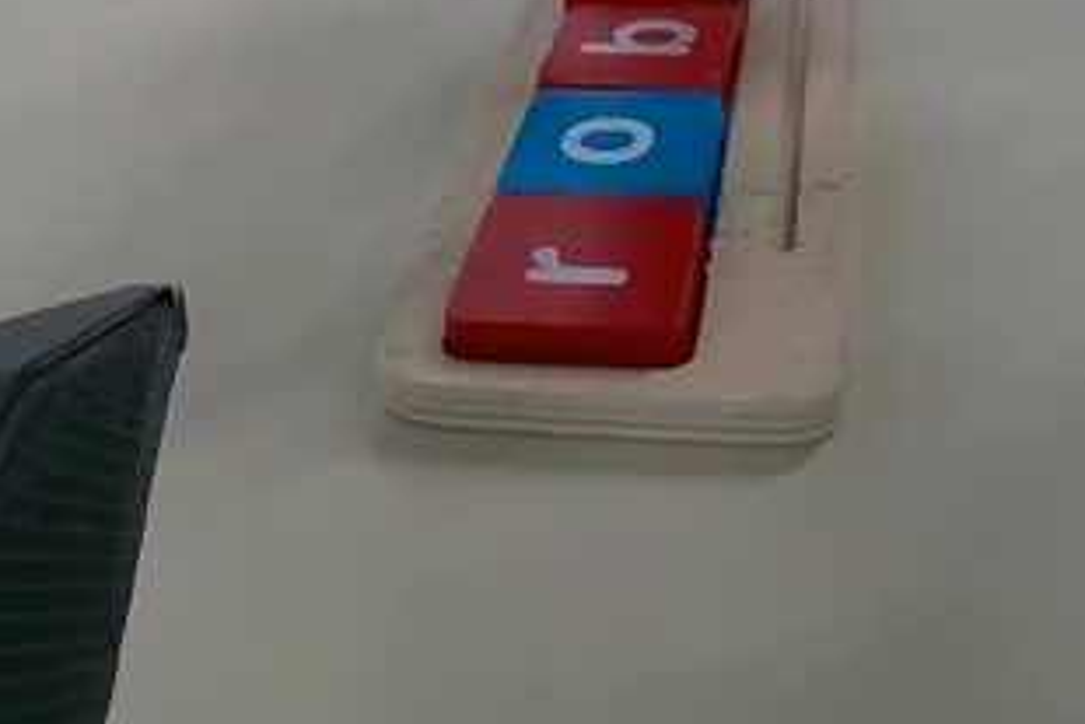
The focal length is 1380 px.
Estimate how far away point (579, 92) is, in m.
0.22
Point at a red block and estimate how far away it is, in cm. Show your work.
Location: (589, 285)
Endpoints: (461, 277), (706, 285)
Span in pixels = √((706 - 461)² + (285 - 277)²) = 245 px
Physical span ≈ 3.3 cm
Distance from the camera = focal length · physical span / span in pixels = 1380 · 3.3 / 245 = 18.6 cm
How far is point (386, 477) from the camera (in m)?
0.17
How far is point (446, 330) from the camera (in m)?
0.18
